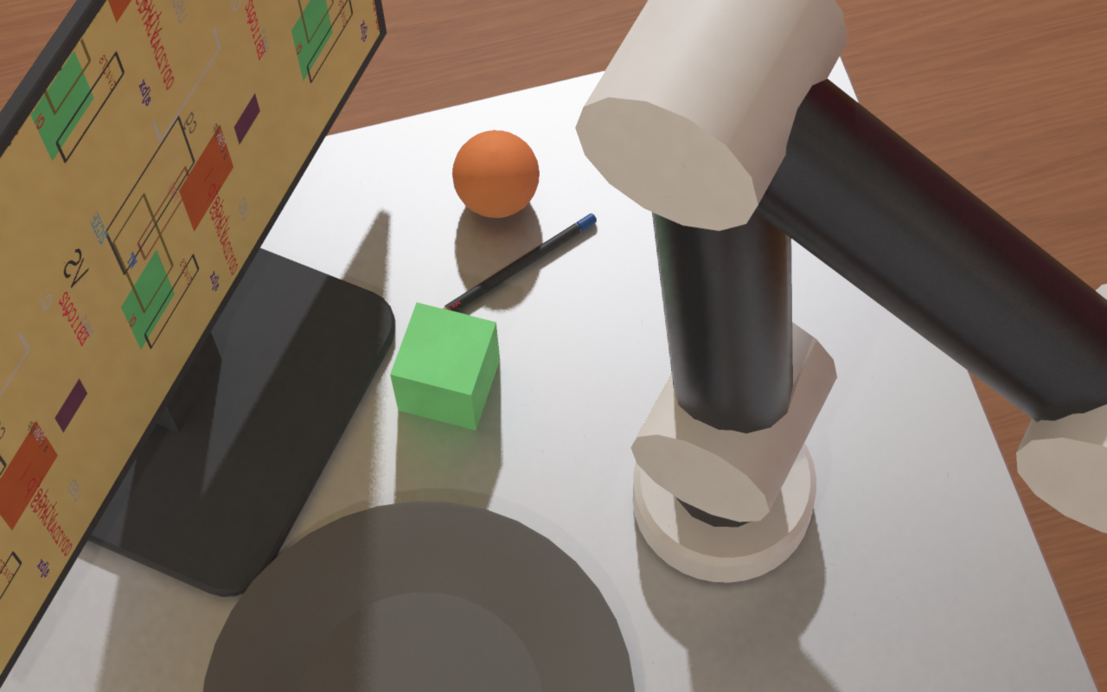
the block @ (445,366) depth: 117.3 centimetres
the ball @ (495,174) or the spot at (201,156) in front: The spot at (201,156)
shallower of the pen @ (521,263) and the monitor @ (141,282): The monitor
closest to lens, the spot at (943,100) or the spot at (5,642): The spot at (5,642)
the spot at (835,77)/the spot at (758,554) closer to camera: The spot at (758,554)
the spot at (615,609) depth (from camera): 115.5 centimetres
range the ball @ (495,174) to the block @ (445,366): 13.8 centimetres
